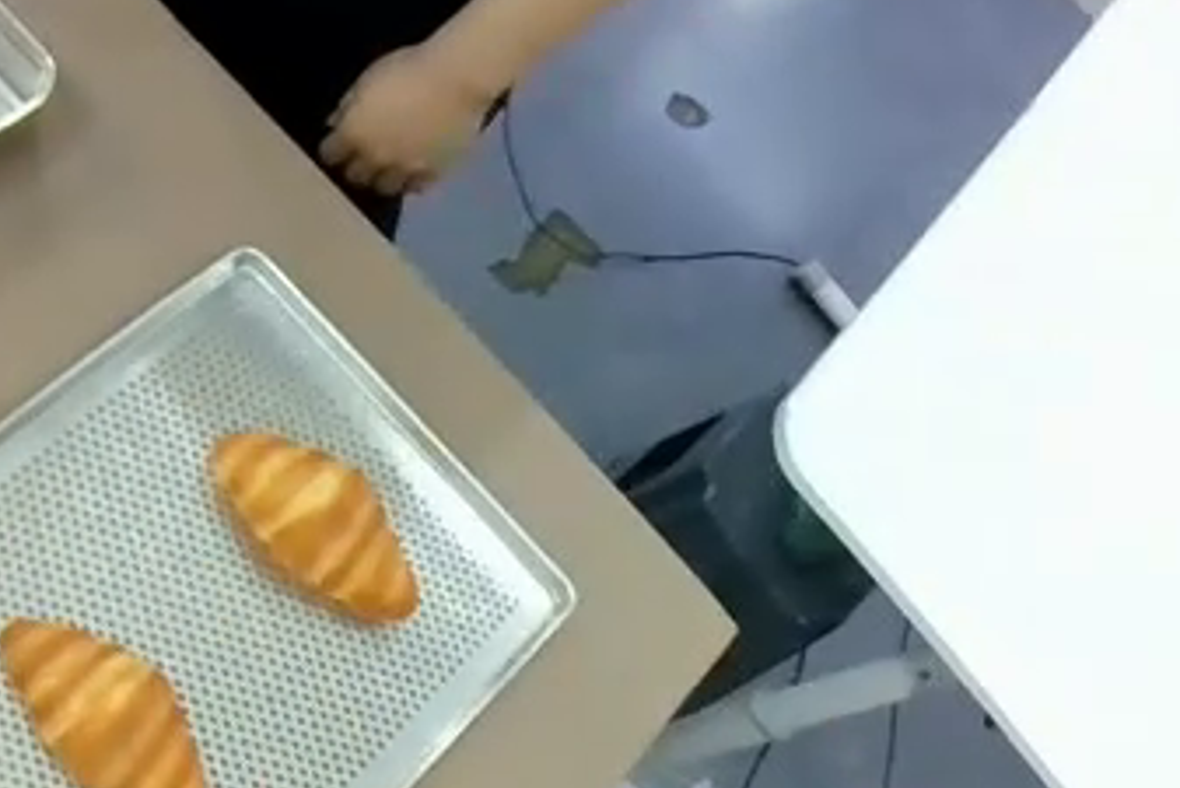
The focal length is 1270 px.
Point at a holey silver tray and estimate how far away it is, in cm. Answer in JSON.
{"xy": [75, 516], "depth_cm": 68.4}
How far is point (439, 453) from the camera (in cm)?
77.5
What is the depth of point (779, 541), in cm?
145.6
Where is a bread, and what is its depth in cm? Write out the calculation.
Pixel: (106, 712)
Opposite edges: (55, 757), (172, 695)
Apparent size = √((172 - 55)² + (757 - 695)²) = 132 px
Real size ≈ 6.9 cm
Distance from the camera = focal length · real size / apparent size = 1270 · 6.9 / 132 = 66.4 cm
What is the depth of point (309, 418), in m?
0.758
